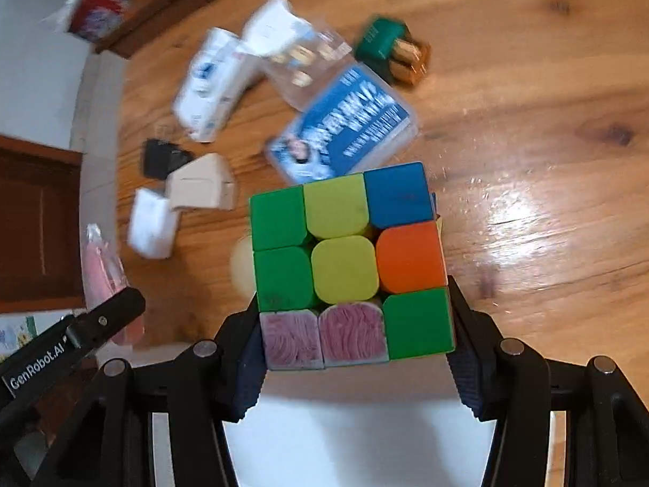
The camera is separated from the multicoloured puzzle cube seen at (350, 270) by 3.6 in.
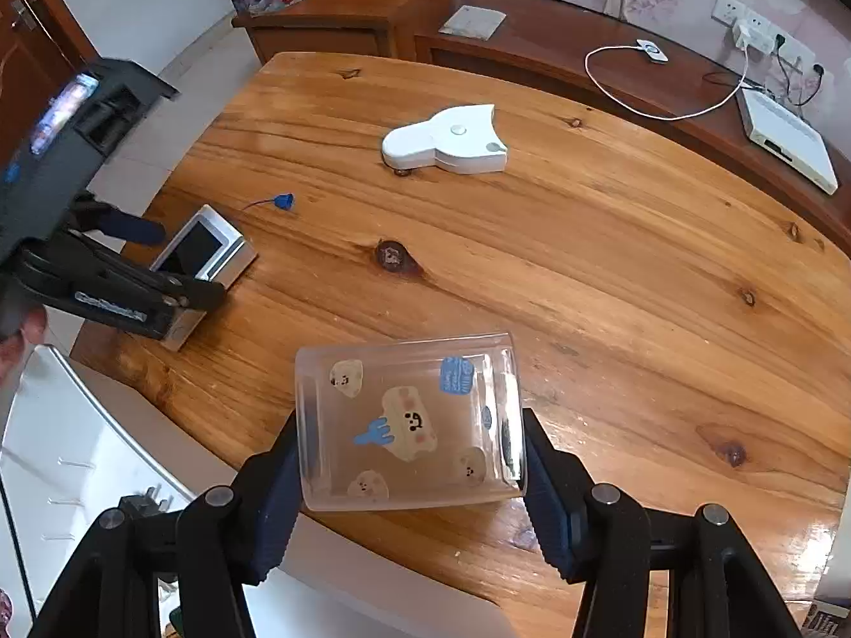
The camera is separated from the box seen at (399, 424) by 3.7 in.
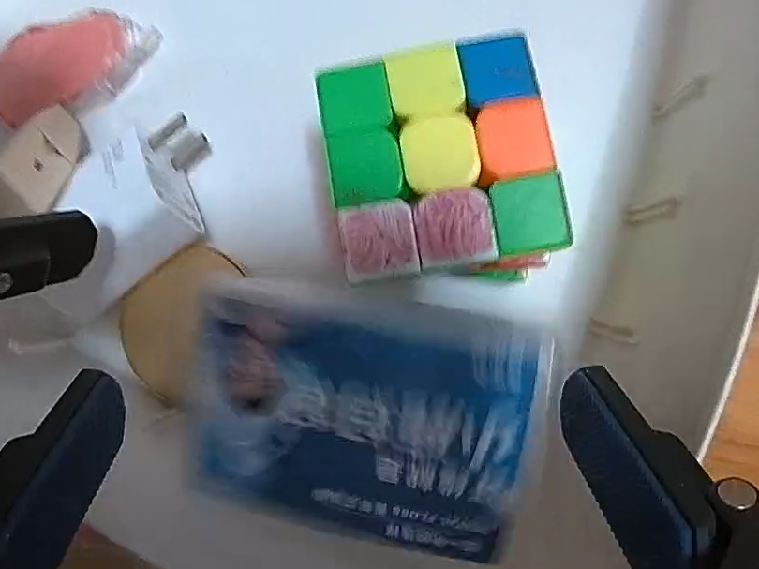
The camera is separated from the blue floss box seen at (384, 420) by 5.5 in.
